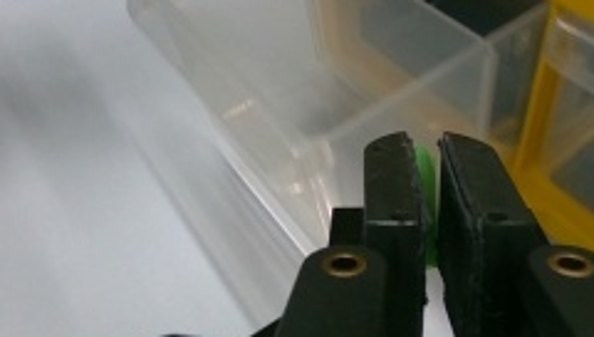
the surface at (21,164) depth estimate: 12.0in
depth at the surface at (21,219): 11.0in
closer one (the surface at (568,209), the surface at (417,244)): the surface at (417,244)
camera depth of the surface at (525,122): 7.8in
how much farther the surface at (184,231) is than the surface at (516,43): 3.9in
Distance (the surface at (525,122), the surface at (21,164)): 10.1in
